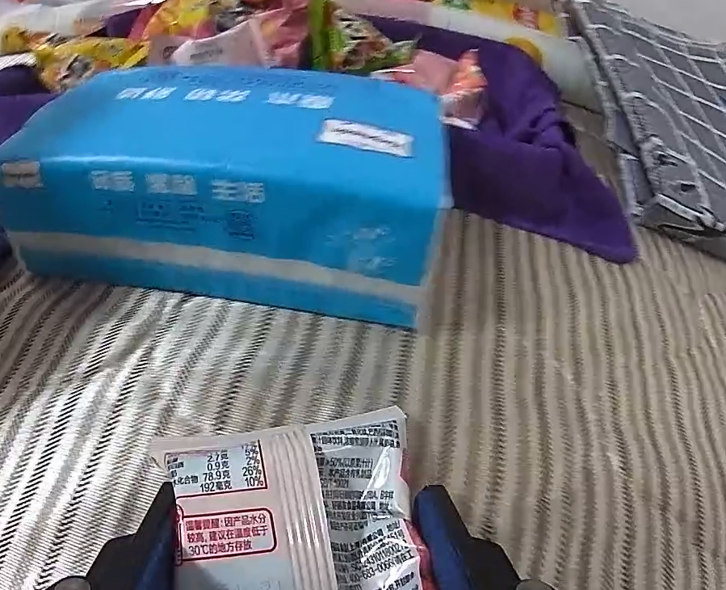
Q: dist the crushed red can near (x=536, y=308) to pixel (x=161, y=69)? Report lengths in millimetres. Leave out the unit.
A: can't see any crushed red can
